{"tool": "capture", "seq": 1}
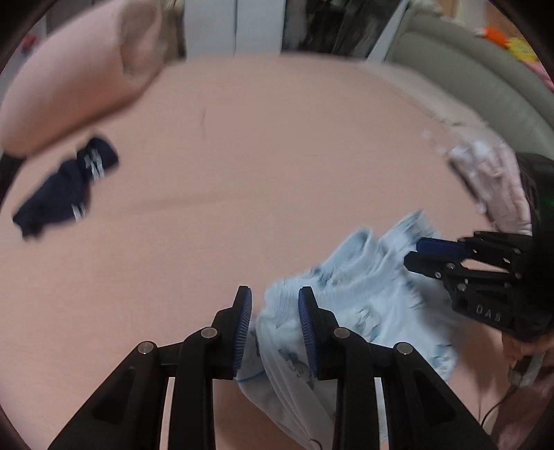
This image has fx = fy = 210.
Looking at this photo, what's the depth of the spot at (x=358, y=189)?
It's roughly 0.291 m from the lens.
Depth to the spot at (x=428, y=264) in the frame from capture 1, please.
Close to 0.168 m.
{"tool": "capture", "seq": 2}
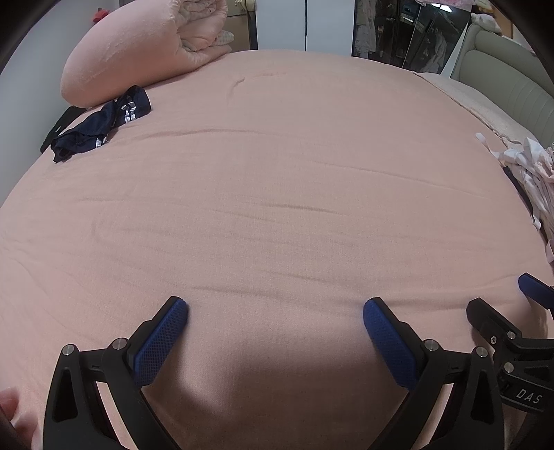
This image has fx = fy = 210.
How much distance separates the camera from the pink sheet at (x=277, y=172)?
I'd estimate 0.175 m.
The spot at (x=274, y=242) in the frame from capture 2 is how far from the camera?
Estimated at 0.135 m.
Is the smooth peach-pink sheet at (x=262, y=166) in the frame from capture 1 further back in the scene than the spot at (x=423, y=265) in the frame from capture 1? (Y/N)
Y.
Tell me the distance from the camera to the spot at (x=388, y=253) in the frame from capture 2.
About 0.128 m from the camera.
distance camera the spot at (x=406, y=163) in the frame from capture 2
0.189 m or so.
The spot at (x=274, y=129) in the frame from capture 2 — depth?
Roughly 0.221 m from the viewpoint.
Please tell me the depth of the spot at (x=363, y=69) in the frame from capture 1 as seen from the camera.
0.754 m from the camera.
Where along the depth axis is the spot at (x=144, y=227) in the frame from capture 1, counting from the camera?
Estimated at 0.229 m.
